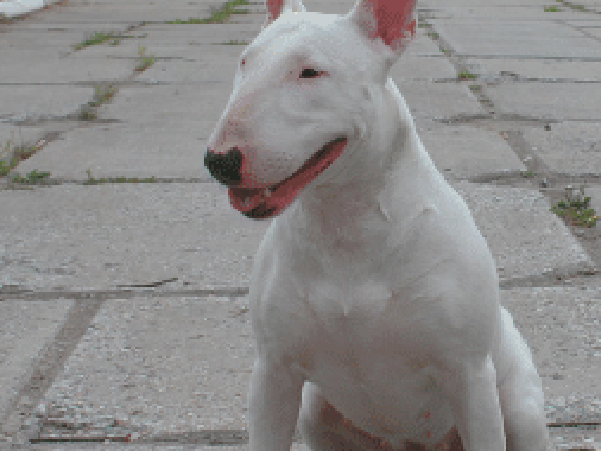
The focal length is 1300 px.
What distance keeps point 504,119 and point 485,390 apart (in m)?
4.04

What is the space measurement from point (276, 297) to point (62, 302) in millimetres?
1451

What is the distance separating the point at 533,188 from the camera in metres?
4.16

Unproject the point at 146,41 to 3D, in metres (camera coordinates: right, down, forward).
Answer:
(-1.08, -1.31, 9.53)

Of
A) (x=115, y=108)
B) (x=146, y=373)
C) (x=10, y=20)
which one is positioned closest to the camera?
(x=146, y=373)

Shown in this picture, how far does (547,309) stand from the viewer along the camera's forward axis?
2870 mm

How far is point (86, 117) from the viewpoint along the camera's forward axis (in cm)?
587

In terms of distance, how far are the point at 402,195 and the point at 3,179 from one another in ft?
10.1

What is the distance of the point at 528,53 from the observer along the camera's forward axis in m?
8.52

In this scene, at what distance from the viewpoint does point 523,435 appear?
1.84m

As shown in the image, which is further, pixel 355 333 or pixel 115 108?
pixel 115 108

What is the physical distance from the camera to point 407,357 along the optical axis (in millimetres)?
1694

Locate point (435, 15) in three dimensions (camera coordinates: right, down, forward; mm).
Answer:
(1259, -1965, 12098)

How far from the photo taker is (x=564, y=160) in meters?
4.66

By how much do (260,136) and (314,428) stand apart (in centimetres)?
60

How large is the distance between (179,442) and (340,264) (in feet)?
2.26

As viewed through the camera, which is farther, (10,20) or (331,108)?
(10,20)

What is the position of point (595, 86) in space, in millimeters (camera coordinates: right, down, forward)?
(1560, -742, 6785)

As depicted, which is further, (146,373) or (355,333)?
(146,373)

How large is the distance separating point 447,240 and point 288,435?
1.16ft

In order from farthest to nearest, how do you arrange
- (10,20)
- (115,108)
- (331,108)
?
(10,20) > (115,108) > (331,108)

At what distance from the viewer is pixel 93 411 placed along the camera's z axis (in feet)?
7.79

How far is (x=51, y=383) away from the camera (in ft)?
8.31
